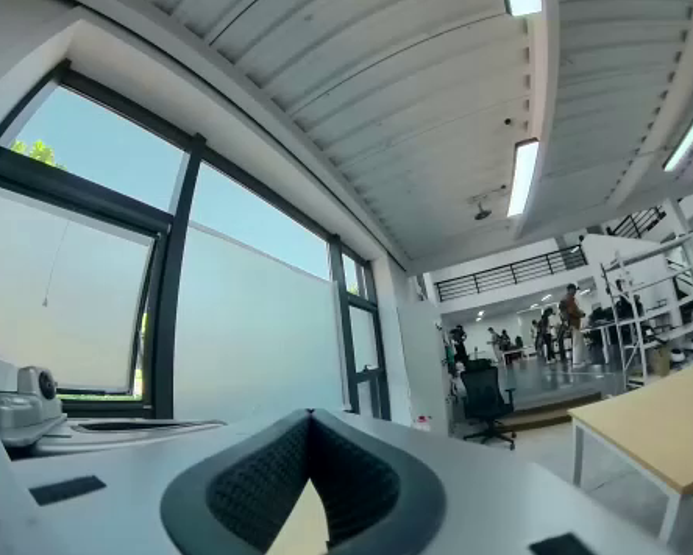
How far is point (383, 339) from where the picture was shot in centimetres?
294.0

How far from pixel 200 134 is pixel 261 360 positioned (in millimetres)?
1498

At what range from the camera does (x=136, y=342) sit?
0.734 m

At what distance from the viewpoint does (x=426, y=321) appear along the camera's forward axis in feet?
9.118

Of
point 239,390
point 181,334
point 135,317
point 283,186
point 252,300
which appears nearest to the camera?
point 135,317

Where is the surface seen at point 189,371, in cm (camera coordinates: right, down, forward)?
(-73.4, 44.7, 91.0)

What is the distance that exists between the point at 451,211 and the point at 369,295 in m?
1.524

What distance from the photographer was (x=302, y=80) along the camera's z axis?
125.8cm

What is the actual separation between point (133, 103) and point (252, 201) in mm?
1049

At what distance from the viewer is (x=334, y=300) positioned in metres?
2.325

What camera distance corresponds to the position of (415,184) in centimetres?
238.9

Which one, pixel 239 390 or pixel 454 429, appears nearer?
pixel 239 390

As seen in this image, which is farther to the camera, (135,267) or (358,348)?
(358,348)

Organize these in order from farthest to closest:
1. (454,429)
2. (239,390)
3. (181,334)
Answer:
(454,429), (239,390), (181,334)

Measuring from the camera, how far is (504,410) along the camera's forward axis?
220.7 cm

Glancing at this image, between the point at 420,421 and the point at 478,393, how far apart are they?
94.6 centimetres

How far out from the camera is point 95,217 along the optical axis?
2.177 feet

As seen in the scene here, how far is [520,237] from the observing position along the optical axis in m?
3.414

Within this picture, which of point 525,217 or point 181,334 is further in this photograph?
point 525,217

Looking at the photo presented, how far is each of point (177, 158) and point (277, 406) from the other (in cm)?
165.7

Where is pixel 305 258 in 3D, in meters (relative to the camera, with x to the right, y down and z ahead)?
(-0.375, -0.181, 2.125)

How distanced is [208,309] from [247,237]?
24.96 inches

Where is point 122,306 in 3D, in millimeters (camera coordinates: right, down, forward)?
(-932, 109, 721)
